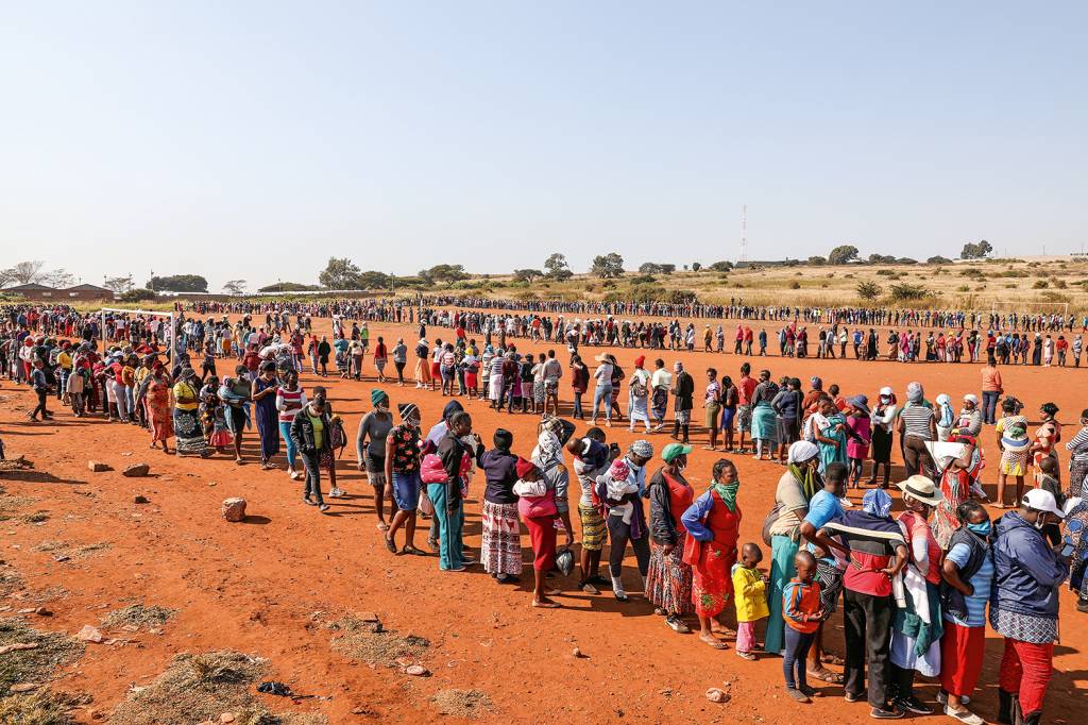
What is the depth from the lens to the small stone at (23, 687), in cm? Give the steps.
Edges: (7, 689), (38, 686)
Physical size across the line of sight: about 21.8 cm
Size in pixels = sqrt((38 - 7)^2 + (689 - 686)^2) = 31 px
Focal length: about 700 px
Depth = focal length * physical size / size in pixels = 700 * 21.8 / 31 = 492.3 cm
